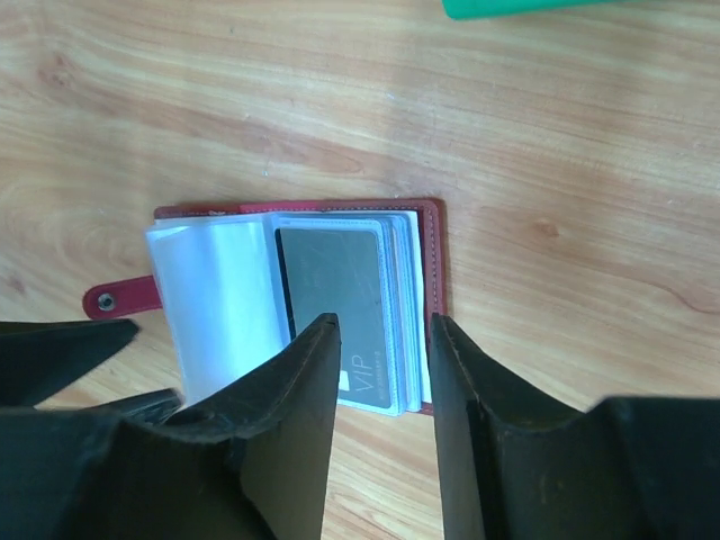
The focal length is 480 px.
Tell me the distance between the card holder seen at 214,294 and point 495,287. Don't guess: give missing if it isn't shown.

5.5 inches

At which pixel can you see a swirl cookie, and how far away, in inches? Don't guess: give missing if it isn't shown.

missing

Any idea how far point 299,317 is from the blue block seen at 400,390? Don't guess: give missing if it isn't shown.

missing

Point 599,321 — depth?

7.3 inches

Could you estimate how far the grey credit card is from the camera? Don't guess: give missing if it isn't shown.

8.5 inches

